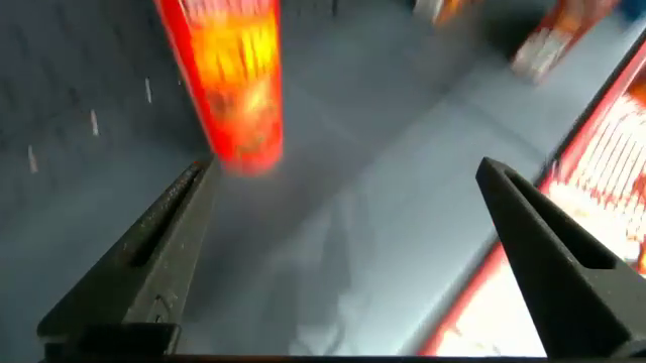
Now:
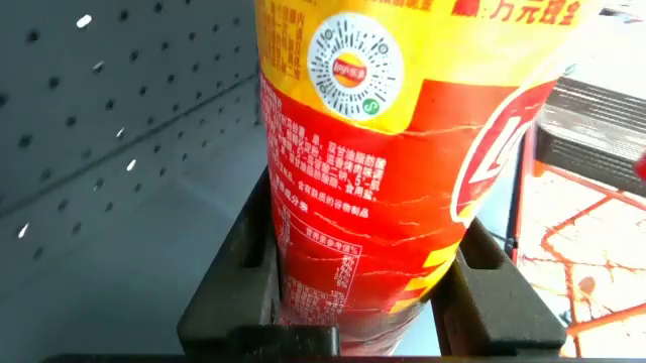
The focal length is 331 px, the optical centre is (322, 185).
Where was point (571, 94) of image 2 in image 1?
out of view
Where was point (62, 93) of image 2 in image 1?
out of view
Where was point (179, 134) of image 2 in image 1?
hidden
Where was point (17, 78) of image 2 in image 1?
out of view
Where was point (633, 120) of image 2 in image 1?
out of view
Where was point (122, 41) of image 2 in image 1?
out of view
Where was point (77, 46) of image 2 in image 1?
out of view
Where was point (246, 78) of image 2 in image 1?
out of view
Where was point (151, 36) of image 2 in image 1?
out of view
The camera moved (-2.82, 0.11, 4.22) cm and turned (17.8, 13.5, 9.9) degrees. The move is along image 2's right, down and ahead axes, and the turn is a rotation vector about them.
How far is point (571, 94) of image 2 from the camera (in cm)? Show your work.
Same point in image 1: out of view, so can't triangulate
Depth by eye ~ 77.0 cm
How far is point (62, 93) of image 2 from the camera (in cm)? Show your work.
Same point in image 1: out of view, so can't triangulate
Depth by eye ~ 18.2 cm
